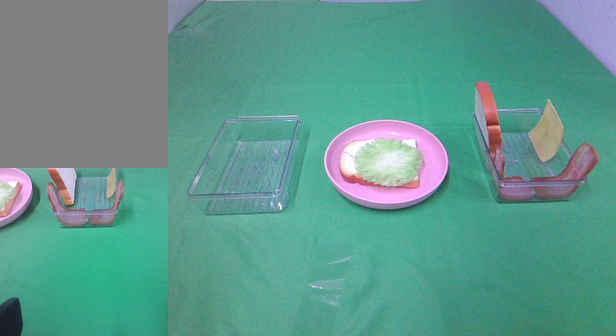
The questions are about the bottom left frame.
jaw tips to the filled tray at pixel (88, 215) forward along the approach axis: 0.304m
